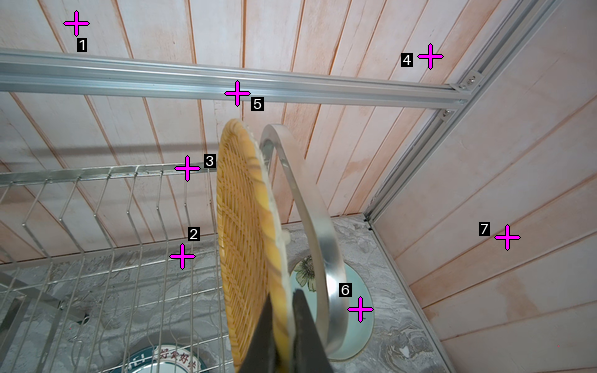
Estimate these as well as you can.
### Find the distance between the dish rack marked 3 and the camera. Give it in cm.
22.5cm.

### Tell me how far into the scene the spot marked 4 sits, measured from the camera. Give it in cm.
I'd say 35.9cm.

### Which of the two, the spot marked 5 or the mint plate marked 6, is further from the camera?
That's the mint plate marked 6.

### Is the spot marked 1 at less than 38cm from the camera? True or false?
True

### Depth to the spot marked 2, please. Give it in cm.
Its depth is about 48.3cm.

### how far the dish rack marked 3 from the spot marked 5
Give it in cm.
roughly 12.1cm

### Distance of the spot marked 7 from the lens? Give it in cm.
I'd estimate 38.2cm.

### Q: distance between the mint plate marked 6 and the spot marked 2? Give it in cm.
I'd say 42.0cm.

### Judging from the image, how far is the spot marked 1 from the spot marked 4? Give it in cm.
My estimate is 50.1cm.

